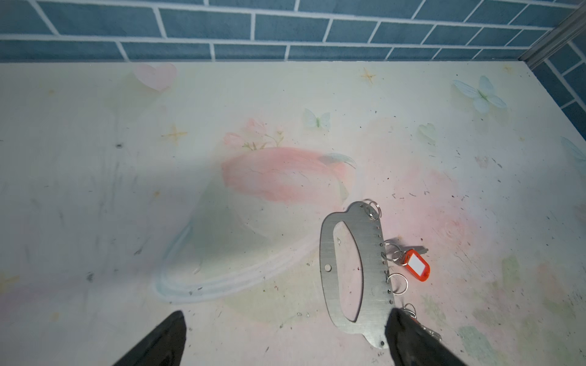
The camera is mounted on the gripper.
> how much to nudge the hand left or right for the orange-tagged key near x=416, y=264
16 cm right.
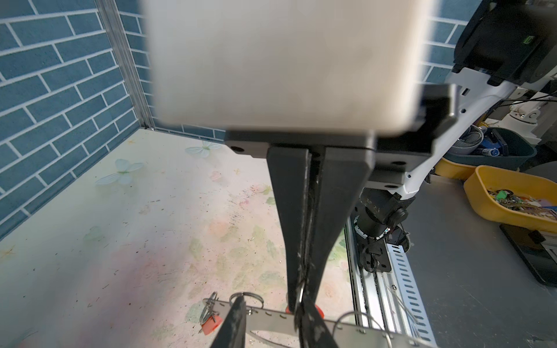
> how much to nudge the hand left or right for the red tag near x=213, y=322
9 cm left.
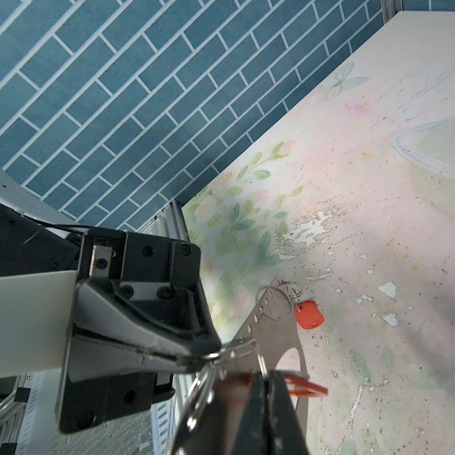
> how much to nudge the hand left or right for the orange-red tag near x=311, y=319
6 cm right.
